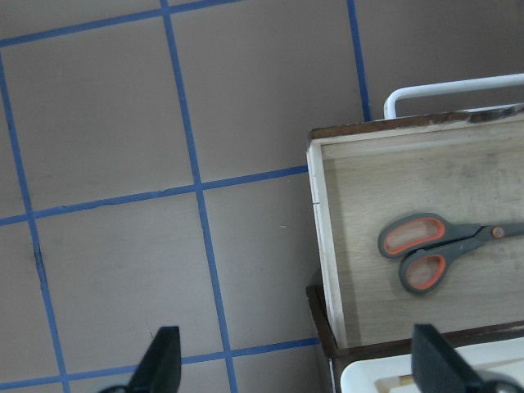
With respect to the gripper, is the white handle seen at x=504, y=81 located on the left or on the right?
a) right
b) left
a)
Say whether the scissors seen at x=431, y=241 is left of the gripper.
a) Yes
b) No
b)
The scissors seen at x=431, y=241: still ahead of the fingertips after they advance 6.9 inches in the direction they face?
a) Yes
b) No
a)
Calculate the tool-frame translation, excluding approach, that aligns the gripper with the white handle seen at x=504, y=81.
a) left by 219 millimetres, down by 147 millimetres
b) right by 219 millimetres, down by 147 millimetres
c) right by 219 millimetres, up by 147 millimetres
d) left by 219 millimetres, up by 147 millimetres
c)
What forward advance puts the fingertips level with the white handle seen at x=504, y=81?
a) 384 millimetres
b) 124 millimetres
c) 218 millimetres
c)
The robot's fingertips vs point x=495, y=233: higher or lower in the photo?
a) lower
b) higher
a)
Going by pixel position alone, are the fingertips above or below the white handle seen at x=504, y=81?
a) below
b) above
a)
